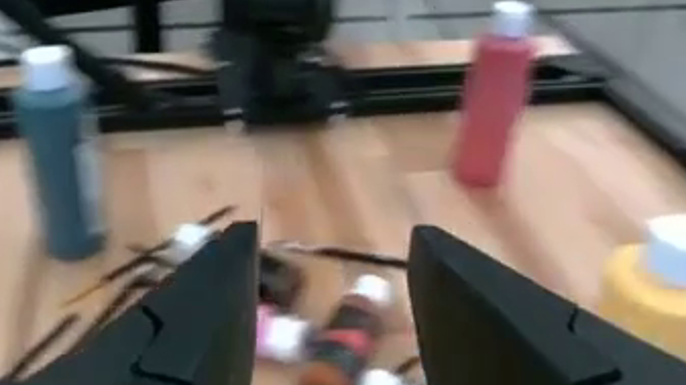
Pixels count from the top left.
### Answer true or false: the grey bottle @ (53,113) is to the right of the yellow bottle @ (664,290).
False

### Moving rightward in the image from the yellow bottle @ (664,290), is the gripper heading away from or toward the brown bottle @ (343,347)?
Away from

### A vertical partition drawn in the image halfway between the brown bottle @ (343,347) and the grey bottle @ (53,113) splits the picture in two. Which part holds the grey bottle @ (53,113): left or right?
Left

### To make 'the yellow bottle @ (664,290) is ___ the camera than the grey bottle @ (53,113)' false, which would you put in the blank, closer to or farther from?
Farther from

